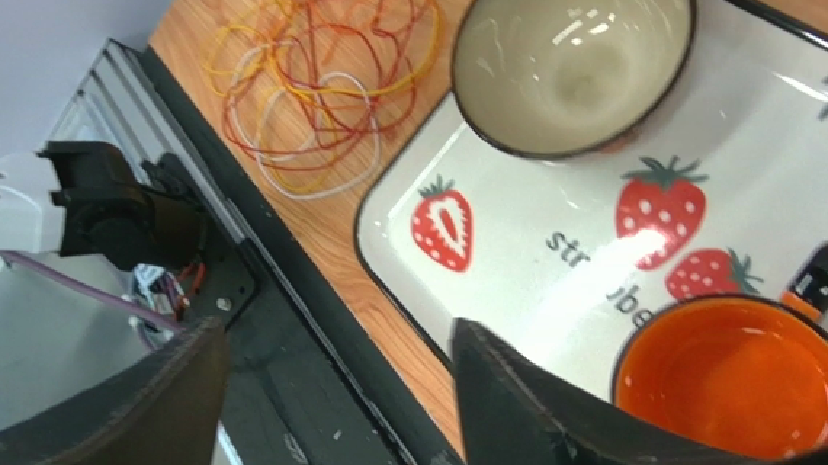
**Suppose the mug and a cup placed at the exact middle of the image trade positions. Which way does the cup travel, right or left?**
right

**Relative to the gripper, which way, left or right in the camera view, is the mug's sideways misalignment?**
right

